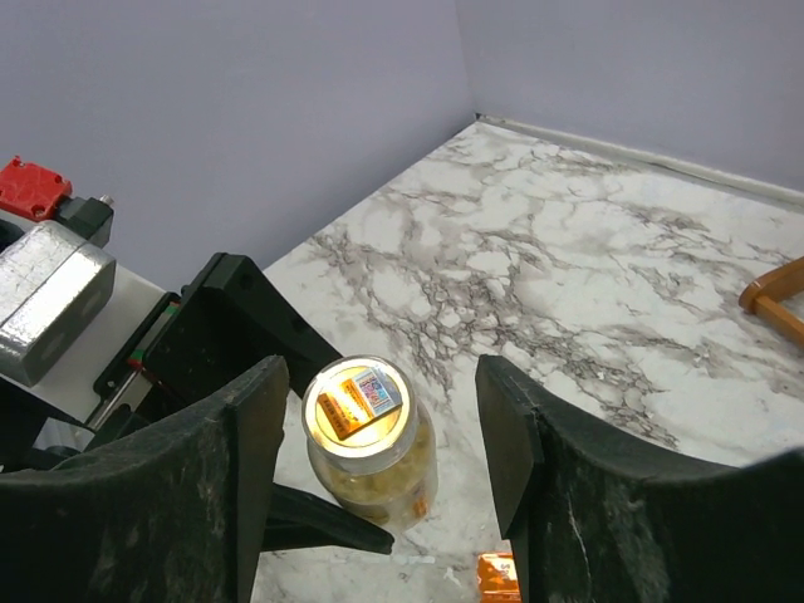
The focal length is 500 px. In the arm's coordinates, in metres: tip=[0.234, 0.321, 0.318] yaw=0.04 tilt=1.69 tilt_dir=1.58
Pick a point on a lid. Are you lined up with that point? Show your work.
Lid: pixel (358, 411)
Where the gripper would land, going straight down: (402, 409)
Error right in the image ≈ -0.014 m
Error up in the image ≈ 0.001 m
Image right, in the arm's axes = (cos(yaw), sin(yaw)) = (cos(0.04), sin(0.04)) = (0.999, 0.040)
Image up, in the arm's axes = (-sin(yaw), cos(yaw)) = (-0.040, 0.999)
Move = error right × image right + error up × image up = -0.014 × (0.999, 0.040) + 0.001 × (-0.040, 0.999) = (-0.014, 0.000) m
Goal = tip + move = (0.234, 0.321) + (-0.014, 0.000) = (0.220, 0.321) m
Distance to move = √((-0.014)² + 0.000²) = 0.014 m
Lined up (within 0.02 m)? 0.014 < 0.02, so yes
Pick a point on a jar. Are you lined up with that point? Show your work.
Jar: pixel (369, 432)
Where the gripper would land, going straight down: (402, 409)
Error right in the image ≈ -0.010 m
Error up in the image ≈ -0.007 m
Image right, in the arm's axes = (cos(yaw), sin(yaw)) = (cos(0.04), sin(0.04)) = (0.999, 0.040)
Image up, in the arm's axes = (-sin(yaw), cos(yaw)) = (-0.040, 0.999)
Move = error right × image right + error up × image up = -0.010 × (0.999, 0.040) + (-0.007) × (-0.040, 0.999) = (-0.010, -0.007) m
Goal = tip + move = (0.234, 0.321) + (-0.010, -0.007) = (0.224, 0.314) m
Distance to move = √((-0.010)² + (-0.007)²) = 0.012 m
Lined up (within 0.02 m)? 0.012 < 0.02, so yes
